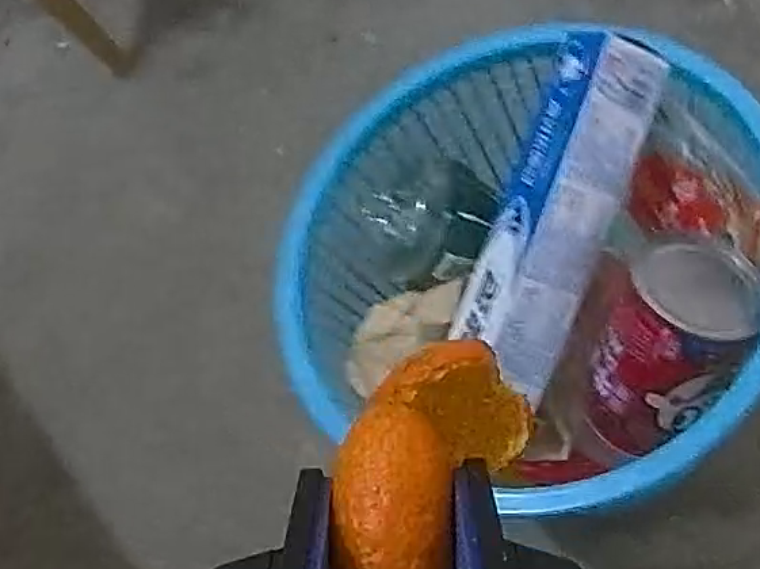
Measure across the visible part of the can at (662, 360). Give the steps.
Actual size ≈ 10.4 cm
Endpoints: (614, 450), (725, 244)
Size in the image = √((725 - 614)² + (450 - 244)²) = 234 px
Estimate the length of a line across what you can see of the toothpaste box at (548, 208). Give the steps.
Actual size ≈ 5.1 cm
Endpoints: (506, 192), (606, 231)
Size in the image = √((606 - 506)² + (231 - 192)²) = 107 px
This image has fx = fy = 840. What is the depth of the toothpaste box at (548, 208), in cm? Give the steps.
Depth = focal length × actual size / size in the image = 840 × 5.1 / 107 = 40.0 cm
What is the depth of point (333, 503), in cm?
11.3
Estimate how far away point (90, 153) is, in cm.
87.7
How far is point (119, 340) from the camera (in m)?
0.735
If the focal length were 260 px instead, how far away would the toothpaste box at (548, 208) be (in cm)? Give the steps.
Depth = focal length × actual size / size in the image = 260 × 5.1 / 107 = 12.4 cm
